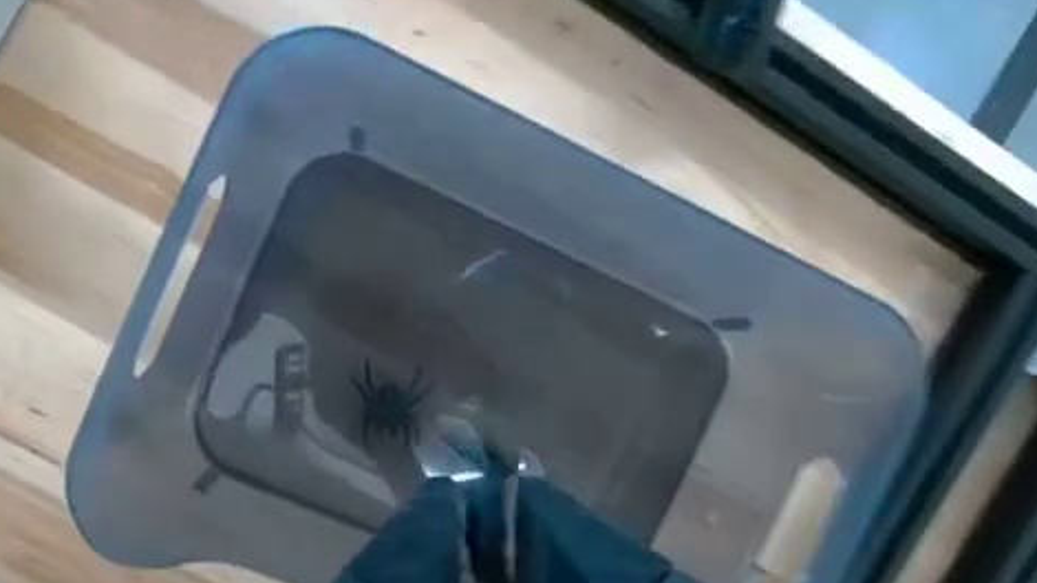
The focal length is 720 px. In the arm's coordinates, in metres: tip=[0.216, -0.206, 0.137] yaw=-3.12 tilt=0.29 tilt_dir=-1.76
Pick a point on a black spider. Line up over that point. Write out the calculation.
Black spider: at (393, 396)
Where the gripper would land: (429, 404)
Error right in the image ≈ -0.012 m
Error up in the image ≈ 0.003 m
Image right, in the arm's axes = (cos(yaw), sin(yaw)) = (cos(-3.12), sin(-3.12)) = (-1.000, -0.022)
Image up, in the arm's axes = (-sin(yaw), cos(yaw)) = (0.022, -1.000)
Move = error right × image right + error up × image up = -0.012 × (-1.000, -0.022) + 0.003 × (0.022, -1.000) = (0.012, -0.003) m
Target = tip + move = (0.216, -0.206) + (0.012, -0.003) = (0.228, -0.209) m
Length of the move = √(0.012² + (-0.003)²) = 0.012 m
Lined up already (within 0.02 m)? 0.012 < 0.02, so yes
